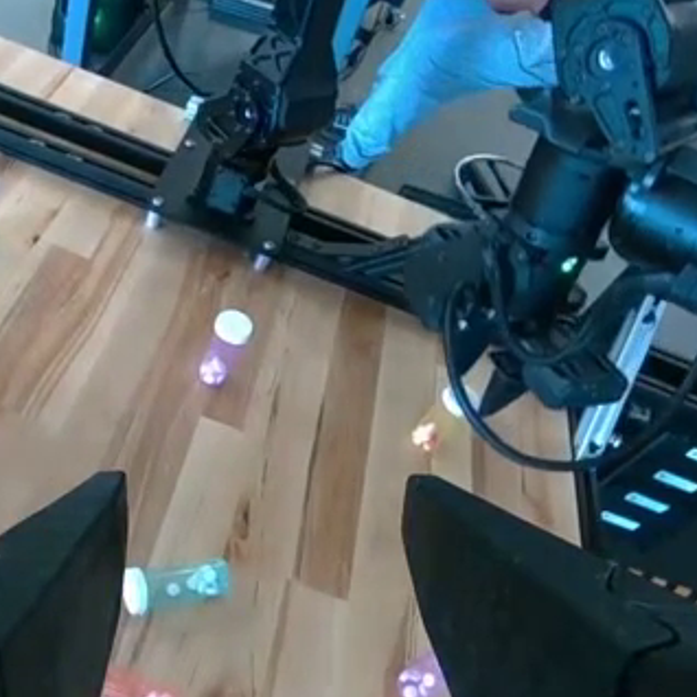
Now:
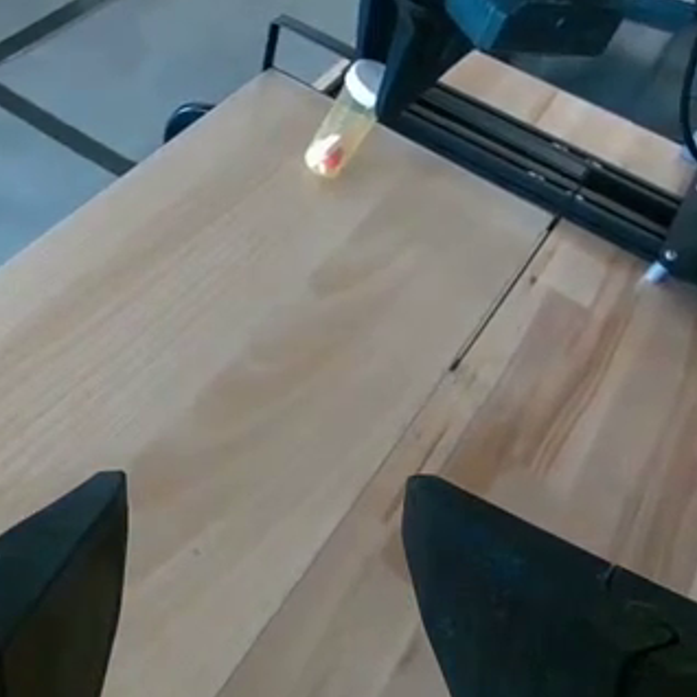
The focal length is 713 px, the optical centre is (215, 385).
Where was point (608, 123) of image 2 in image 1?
[118, 95]
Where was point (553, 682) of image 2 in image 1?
on the gripper
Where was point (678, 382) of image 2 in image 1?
[171, 312]
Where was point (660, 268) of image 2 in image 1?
[154, 214]
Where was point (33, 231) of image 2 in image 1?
out of view
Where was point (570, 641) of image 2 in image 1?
on the gripper
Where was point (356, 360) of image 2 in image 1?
out of view
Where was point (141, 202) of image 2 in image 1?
out of view
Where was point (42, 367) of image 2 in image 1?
out of view
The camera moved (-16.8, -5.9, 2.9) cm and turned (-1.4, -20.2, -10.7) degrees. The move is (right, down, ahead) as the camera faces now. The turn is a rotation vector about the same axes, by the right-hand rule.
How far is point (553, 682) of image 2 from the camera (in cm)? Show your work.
Same point in image 1: it moves with the camera, so can't triangulate
Depth by eye ~ 7.0 cm
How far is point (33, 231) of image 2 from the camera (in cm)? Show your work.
Same point in image 1: out of view, so can't triangulate
Depth by eye ~ 165.8 cm
